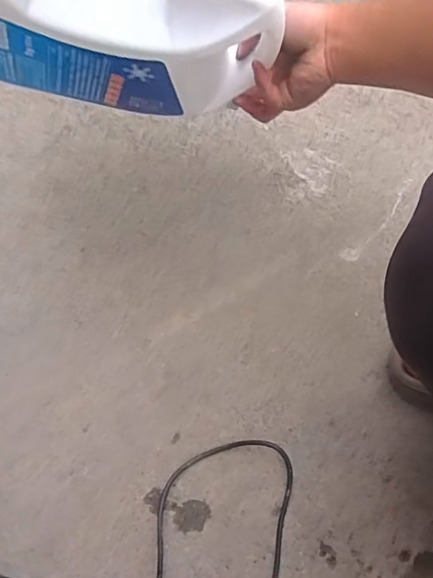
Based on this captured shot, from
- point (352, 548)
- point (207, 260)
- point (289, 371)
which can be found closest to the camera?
point (352, 548)

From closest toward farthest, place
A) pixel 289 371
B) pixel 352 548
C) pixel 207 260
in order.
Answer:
pixel 352 548 → pixel 289 371 → pixel 207 260

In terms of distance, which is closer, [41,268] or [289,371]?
[289,371]

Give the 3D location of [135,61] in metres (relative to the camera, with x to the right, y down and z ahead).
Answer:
(-0.070, -0.192, 0.508)

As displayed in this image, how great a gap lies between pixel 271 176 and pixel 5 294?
0.402 metres

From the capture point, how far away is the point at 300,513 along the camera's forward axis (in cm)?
54.9

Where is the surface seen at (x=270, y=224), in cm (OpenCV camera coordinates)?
(7.8, -7.8, 72.4)

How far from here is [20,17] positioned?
1.527 feet

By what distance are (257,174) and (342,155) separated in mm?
126

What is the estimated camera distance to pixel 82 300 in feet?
2.253

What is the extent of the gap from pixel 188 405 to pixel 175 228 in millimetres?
248

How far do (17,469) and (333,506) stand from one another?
1.296ft

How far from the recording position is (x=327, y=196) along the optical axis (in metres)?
0.733

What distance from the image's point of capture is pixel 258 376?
63.0 centimetres

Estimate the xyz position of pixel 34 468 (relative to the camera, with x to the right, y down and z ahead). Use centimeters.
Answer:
(-22.7, 22.7, 59.5)

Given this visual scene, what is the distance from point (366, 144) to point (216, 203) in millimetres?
232

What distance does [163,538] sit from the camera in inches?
21.77

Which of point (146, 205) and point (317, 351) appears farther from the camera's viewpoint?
point (146, 205)

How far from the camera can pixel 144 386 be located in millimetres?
632

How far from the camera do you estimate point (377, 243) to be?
69.8 cm

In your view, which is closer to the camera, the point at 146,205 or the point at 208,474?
the point at 208,474

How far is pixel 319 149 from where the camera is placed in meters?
0.765

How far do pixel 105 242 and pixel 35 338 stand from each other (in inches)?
6.41
